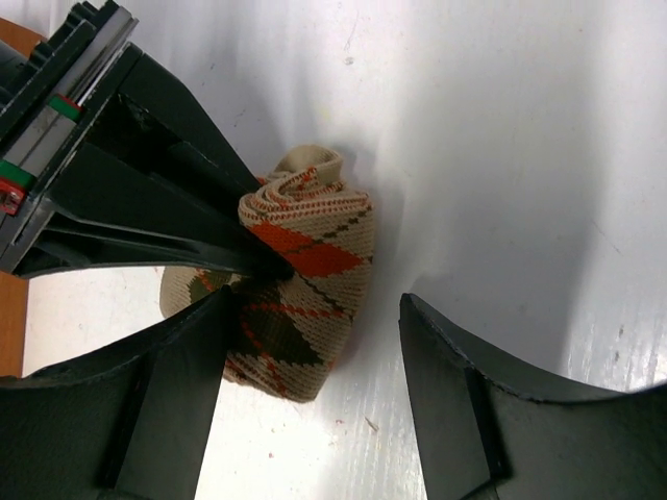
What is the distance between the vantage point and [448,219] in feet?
0.484

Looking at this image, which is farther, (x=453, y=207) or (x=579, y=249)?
(x=453, y=207)

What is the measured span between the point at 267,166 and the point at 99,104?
0.085 metres

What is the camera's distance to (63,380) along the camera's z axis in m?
0.065

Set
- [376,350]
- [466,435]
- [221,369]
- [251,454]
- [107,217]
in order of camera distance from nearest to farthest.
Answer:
1. [466,435]
2. [107,217]
3. [221,369]
4. [376,350]
5. [251,454]

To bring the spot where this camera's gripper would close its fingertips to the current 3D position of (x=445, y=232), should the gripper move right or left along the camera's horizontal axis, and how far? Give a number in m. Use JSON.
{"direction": "right", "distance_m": 0.047}

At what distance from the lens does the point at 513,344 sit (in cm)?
13.6

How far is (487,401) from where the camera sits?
0.225 ft

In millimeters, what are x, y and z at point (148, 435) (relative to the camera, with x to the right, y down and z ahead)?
(-37, 37, 82)

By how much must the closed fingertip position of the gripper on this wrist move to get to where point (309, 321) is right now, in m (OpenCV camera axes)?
(-0.002, 0.006, -0.009)

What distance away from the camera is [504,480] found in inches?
2.63

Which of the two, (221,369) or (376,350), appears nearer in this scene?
(221,369)

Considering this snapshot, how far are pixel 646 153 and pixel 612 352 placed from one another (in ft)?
0.197

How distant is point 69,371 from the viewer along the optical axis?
74mm

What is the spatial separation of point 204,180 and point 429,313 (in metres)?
0.088

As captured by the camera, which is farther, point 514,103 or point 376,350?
point 376,350

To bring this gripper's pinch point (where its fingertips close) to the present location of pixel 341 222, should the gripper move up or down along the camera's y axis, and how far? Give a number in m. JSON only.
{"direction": "up", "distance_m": 0.028}

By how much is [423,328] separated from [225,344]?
0.222 ft

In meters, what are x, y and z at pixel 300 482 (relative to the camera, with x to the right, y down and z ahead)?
(-0.014, 0.102, 0.180)

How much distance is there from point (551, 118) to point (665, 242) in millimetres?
50

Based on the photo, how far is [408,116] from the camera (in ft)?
0.510

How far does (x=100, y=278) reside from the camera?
0.842ft

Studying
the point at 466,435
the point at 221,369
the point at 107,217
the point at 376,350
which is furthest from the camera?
the point at 376,350

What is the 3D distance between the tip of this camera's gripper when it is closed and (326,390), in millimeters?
47

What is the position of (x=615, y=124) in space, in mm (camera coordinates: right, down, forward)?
(86, -39, 122)

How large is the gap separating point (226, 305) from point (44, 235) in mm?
72

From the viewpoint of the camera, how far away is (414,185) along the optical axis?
6.07 inches
